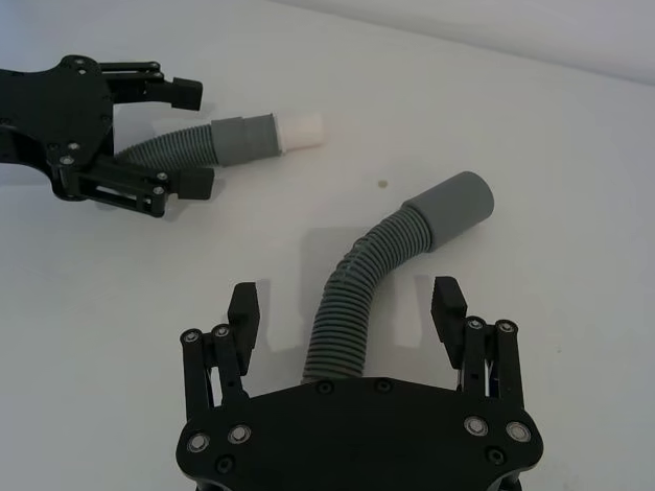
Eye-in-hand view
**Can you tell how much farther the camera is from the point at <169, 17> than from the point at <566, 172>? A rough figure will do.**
106 mm

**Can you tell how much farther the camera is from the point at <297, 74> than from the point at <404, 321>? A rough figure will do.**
96 mm

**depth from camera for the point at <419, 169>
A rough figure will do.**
231 mm

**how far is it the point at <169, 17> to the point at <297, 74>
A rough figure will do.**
136 mm

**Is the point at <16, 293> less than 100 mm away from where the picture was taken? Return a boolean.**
false

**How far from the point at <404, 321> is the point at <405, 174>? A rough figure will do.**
86 mm

